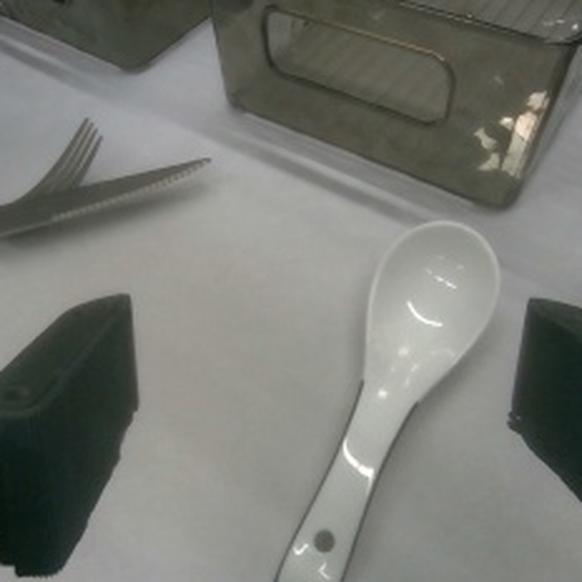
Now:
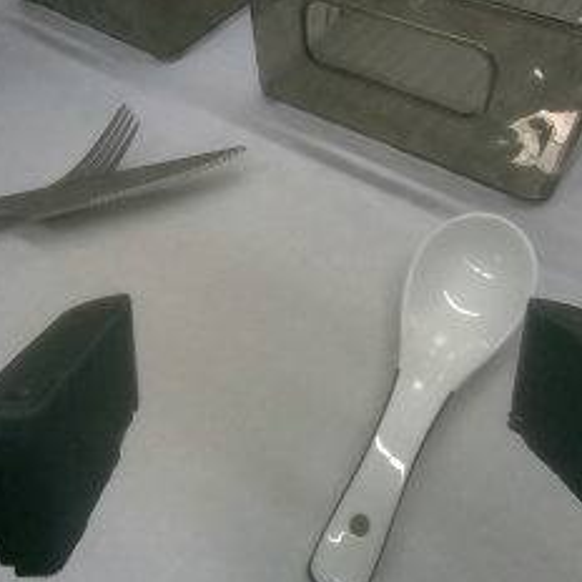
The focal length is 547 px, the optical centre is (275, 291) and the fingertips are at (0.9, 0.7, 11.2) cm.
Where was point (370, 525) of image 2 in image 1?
[334, 541]
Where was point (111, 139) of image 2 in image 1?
[75, 153]
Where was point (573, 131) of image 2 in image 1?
[533, 137]
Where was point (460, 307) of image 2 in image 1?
[423, 317]
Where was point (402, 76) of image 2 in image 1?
[365, 86]
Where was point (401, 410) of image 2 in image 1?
[367, 419]
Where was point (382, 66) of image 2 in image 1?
[345, 76]
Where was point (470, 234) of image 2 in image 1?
[433, 243]
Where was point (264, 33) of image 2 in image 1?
[227, 44]
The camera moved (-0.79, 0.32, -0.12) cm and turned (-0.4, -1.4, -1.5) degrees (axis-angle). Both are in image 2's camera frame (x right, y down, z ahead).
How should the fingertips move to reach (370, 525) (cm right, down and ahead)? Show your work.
Match in image 1: (334, 541)
Lens distortion: small
Without the rotation = (334, 541) rotated by (0.4, 1.4, 1.5) degrees = (341, 539)
Shift in x = 341 - 370 = -29 px
Pixels from centre = 341 - 275 = 66 px
Depth = (focal length * move right - pixels from centre * move ahead) / shift = (547 * (-0.79) - 66 * (-0.12)) / (-29) = (-432.13 - (-7.92)) / (-29) = -424.21 / (-29) = 14.6 cm
Right of the camera = (x - centre x) * depth / focal length = (370 - 275) * 14.6 / 547 = 2.5 cm
Down from the camera = (y - centre y) * depth / focal length = (525 - 291) * 14.6 / 547 = 6.2 cm
Offset = (right, down, depth) - fingertips = (2.5, 6.2, 14.6) - (0.9, 0.7, 11.2) = (1.6, 5.5, 3.4) cm
Between the fingers? no
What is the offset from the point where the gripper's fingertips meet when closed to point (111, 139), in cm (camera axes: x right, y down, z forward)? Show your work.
Match in image 1: (75, 153)
Lens distortion: small
Without the rotation = (75, 153) rotated by (0.4, 1.4, 1.5) degrees = (93, 145)
Shift in x = 93 - 111 = -18 px
Pixels from centre = 93 - 275 = -182 px
Depth = (focal length * move right - pixels from centre * move ahead) / shift = (547 * (-0.79) - (-182) * (-0.12)) / (-18) = (-432.13 - 21.84) / (-18) = -453.97 / (-18) = 25.2 cm
Right of the camera = (x - centre x) * depth / focal length = (111 - 275) * 25.2 / 547 = -7.6 cm
Down from the camera = (y - centre y) * depth / focal length = (139 - 291) * 25.2 / 547 = -7.0 cm
Offset = (right, down, depth) - fingertips = (-7.6, -7.0, 25.2) - (0.9, 0.7, 11.2) = (-8.5, -7.7, 14.0) cm
Between the fingers? no
